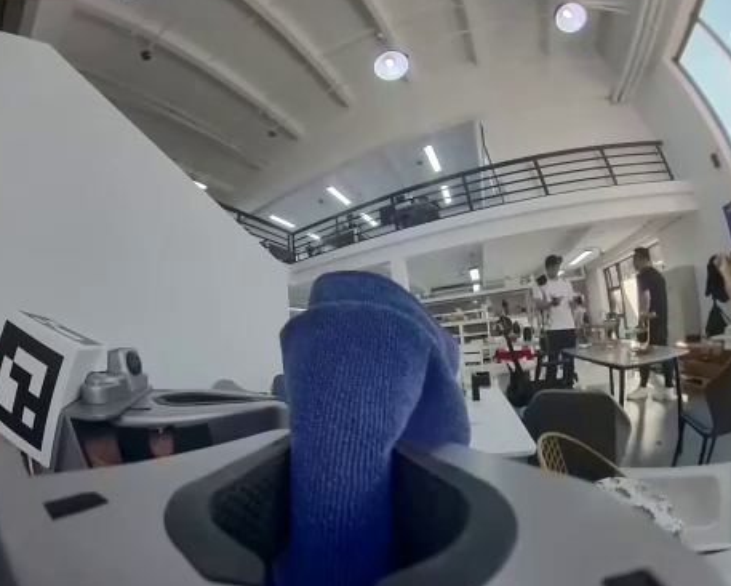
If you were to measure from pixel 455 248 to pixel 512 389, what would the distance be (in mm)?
2491

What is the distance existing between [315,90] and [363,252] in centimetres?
391.8

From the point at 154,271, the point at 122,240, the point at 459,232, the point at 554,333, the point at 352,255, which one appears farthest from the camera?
the point at 352,255

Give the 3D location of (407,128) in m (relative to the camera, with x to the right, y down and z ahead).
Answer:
(0.899, -3.371, 4.519)

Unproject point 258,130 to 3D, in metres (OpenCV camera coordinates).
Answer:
(-2.568, -4.120, 5.131)

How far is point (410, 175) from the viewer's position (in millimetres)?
6705

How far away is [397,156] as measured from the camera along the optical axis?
5977mm

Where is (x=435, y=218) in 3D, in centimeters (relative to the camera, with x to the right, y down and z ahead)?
(132.2, -139.5, 442.6)

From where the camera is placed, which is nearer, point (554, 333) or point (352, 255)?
point (554, 333)

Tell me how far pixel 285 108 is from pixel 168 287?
537.7 centimetres

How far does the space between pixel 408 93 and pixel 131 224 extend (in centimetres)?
550.8

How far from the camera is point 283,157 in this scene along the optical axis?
19.044ft

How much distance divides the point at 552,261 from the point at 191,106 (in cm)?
728.8

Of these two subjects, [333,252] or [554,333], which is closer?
[554,333]

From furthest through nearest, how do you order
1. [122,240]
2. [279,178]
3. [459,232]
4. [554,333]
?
[279,178]
[459,232]
[554,333]
[122,240]

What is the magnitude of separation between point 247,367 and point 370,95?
5.97 meters

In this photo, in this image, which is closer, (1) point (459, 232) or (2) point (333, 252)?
(1) point (459, 232)

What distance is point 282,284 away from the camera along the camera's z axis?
2.88 m

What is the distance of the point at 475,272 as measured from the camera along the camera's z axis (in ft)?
16.36

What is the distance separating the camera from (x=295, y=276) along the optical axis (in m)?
5.13

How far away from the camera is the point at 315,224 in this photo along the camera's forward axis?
5.17m

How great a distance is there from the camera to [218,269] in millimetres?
2041

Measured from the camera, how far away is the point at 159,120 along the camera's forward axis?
3898mm
